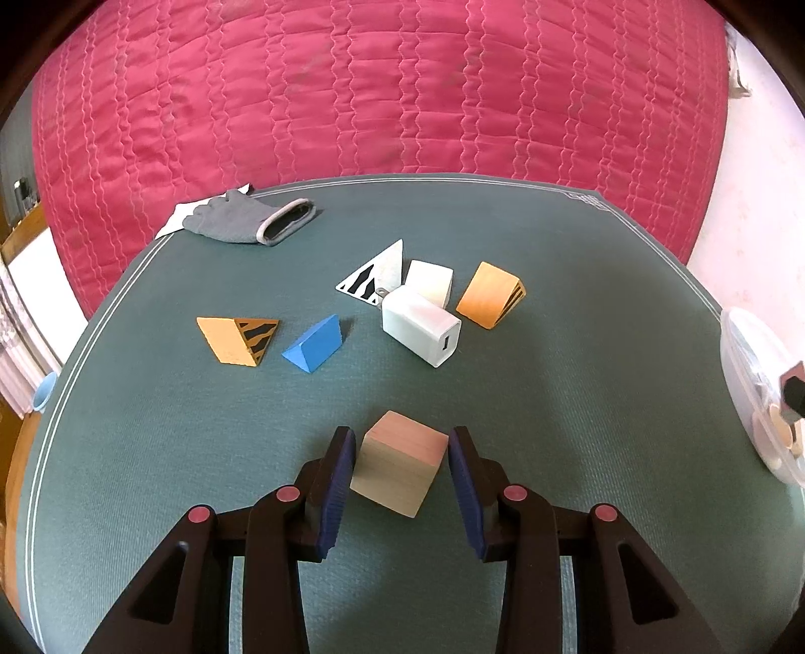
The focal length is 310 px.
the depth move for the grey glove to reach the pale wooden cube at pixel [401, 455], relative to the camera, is closer
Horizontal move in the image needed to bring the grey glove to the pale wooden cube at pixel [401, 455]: right.
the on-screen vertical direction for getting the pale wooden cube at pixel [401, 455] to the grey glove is up
